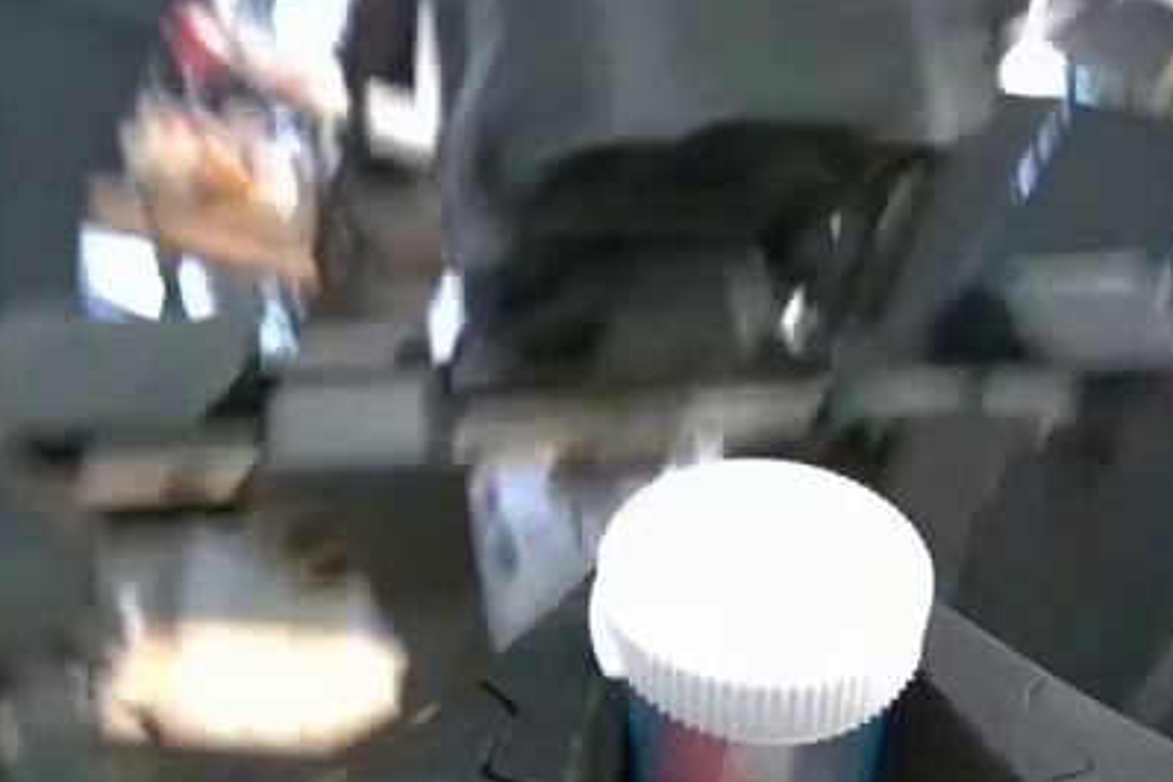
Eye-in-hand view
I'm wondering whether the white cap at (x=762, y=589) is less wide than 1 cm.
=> No
